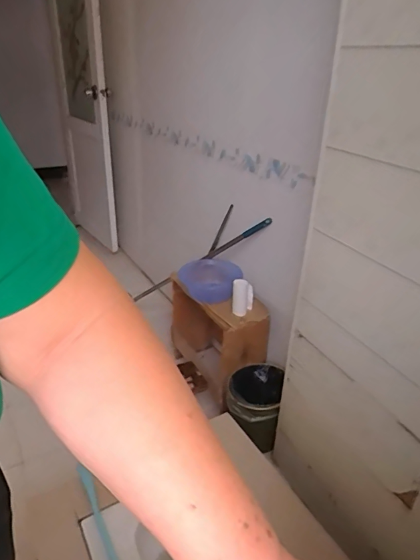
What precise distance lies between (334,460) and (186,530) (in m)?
1.02

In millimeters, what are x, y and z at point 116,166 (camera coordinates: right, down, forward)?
(-586, -707, 2604)

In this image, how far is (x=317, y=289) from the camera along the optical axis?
107.8 centimetres

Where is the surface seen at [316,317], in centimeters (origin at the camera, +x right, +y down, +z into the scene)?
(28.0, 9.8, 110.4)

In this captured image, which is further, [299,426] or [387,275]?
[299,426]

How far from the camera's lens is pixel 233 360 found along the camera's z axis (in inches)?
61.93

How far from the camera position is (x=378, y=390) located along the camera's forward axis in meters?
0.93

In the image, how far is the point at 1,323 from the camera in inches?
9.82

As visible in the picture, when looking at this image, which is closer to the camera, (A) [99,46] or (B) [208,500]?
(B) [208,500]

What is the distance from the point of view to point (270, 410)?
4.575ft

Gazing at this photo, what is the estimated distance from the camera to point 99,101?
2.49 m

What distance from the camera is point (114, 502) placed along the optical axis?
3.481 ft

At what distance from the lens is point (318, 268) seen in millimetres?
1060

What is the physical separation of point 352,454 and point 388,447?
16.1 centimetres

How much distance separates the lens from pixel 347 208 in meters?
1.02

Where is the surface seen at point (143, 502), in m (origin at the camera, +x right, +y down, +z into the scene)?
(-0.042, 0.141, 0.264)

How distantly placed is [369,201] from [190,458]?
81.3 cm

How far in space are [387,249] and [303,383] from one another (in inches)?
21.58

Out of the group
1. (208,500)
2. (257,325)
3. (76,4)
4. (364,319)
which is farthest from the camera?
(76,4)

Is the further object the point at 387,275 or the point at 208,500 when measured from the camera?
the point at 387,275

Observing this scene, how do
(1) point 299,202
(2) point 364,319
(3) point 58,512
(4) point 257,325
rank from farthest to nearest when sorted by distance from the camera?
(4) point 257,325
(1) point 299,202
(3) point 58,512
(2) point 364,319

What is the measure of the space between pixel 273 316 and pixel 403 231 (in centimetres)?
73.7

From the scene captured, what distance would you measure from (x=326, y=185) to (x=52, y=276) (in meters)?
0.90
